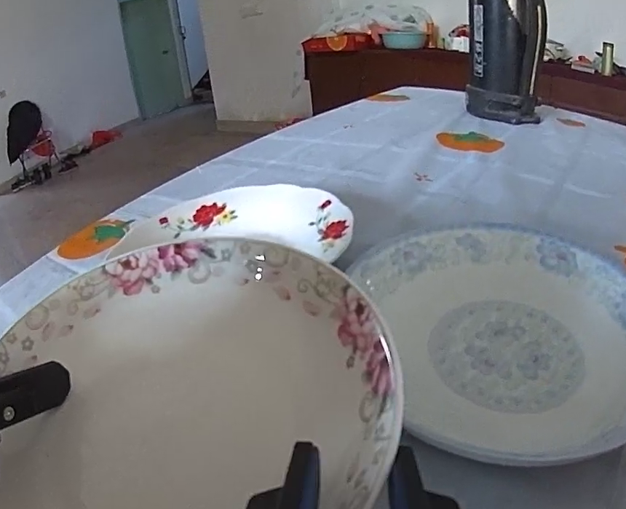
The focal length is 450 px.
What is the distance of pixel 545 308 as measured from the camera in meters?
0.23

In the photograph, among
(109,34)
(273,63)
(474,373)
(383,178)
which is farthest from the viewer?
(109,34)

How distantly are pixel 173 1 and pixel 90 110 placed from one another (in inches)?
77.97

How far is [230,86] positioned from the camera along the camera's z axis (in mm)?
3946

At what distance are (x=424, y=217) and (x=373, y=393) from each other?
0.800 feet

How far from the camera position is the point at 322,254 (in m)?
0.28

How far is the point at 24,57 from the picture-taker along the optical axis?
4049mm

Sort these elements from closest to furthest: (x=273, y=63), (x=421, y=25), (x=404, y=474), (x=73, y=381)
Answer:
(x=404, y=474), (x=73, y=381), (x=421, y=25), (x=273, y=63)

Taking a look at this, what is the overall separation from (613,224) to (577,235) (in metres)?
0.05

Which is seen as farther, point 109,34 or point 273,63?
point 109,34

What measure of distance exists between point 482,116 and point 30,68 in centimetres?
543.5

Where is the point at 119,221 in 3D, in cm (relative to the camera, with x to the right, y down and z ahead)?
(-20.5, -4.2, 44.3)

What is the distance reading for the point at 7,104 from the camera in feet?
13.37

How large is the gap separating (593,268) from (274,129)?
3693 millimetres

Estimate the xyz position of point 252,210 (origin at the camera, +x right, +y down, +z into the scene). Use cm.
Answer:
(-4.9, -3.7, 36.0)

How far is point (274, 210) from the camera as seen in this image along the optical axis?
13.91 inches

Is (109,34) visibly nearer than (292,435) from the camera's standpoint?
No

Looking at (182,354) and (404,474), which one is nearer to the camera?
(404,474)

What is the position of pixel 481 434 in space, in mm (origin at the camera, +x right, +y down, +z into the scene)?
(69, 72, 163)

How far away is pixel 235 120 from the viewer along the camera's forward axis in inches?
161.49

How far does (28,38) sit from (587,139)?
18.560 feet

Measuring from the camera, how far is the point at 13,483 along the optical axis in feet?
0.40

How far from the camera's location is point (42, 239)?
2.71m
